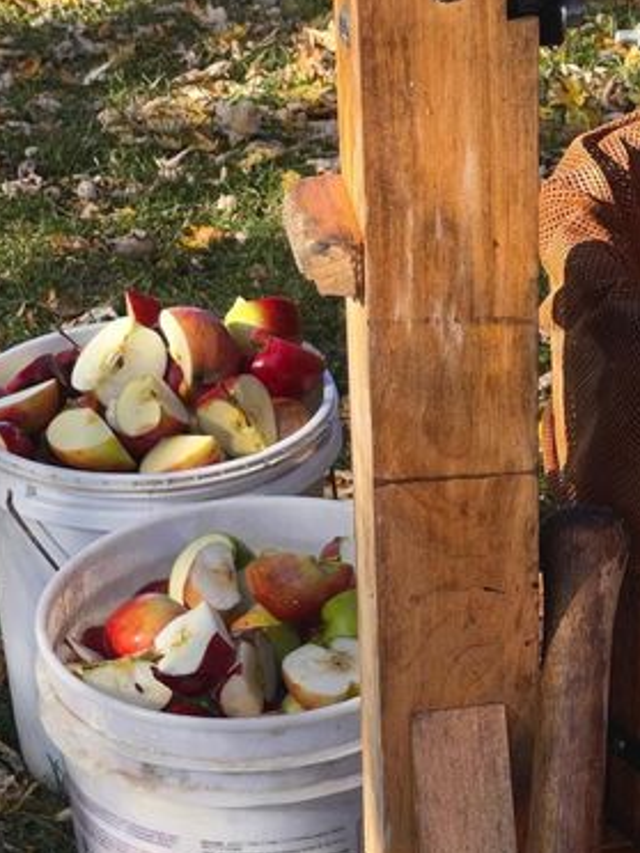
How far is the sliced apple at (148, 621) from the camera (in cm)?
289.5
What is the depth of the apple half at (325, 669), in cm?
278.3
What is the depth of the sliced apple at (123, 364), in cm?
329.3
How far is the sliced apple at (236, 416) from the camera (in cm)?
321.5
